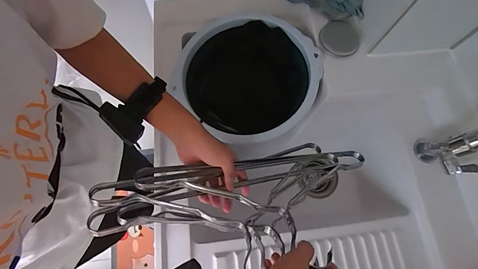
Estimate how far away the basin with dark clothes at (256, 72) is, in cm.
63.3
